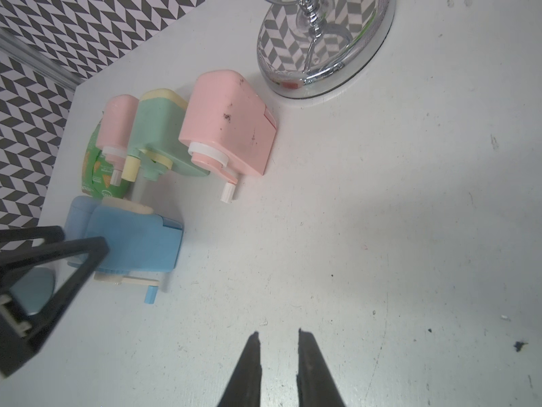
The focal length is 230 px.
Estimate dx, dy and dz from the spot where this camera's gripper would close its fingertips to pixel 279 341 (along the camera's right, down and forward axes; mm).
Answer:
(7, 57, 99)

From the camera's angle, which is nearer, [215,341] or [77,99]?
[215,341]

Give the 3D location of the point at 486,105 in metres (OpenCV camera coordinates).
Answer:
(0.155, -0.066, 0.174)

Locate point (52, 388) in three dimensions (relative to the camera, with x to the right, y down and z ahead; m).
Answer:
(-0.332, 0.260, 0.321)

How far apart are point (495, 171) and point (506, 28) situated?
0.106 m

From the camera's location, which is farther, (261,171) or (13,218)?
(13,218)

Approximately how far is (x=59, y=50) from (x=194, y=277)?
650 millimetres

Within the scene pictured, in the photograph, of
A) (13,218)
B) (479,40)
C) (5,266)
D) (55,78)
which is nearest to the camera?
(5,266)

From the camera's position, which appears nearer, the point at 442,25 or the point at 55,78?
the point at 442,25

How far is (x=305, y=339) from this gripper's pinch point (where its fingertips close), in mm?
15

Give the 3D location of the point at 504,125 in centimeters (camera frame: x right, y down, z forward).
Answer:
(16.0, -5.0, 16.6)

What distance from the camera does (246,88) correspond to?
0.197 meters

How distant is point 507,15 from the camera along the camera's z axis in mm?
183

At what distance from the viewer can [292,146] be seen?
9.23 inches

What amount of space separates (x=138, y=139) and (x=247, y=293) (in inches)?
7.01

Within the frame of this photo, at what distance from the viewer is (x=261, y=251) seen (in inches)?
8.72

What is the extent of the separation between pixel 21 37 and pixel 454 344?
887 millimetres

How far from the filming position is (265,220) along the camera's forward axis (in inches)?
8.96

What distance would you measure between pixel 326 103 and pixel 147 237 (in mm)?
228

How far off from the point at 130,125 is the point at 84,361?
1.025 ft

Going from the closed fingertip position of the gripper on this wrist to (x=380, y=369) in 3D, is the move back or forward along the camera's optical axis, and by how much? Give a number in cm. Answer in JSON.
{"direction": "forward", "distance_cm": 6.7}

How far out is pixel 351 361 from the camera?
16.9 centimetres

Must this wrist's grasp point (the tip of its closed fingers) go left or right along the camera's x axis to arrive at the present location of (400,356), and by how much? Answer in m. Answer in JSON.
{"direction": "right", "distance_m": 0.087}

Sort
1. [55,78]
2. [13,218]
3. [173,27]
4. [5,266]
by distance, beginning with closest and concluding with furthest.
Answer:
[5,266]
[173,27]
[13,218]
[55,78]

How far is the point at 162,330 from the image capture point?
0.254 metres

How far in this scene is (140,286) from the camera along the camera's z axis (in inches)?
11.25

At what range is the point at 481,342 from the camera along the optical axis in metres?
0.143
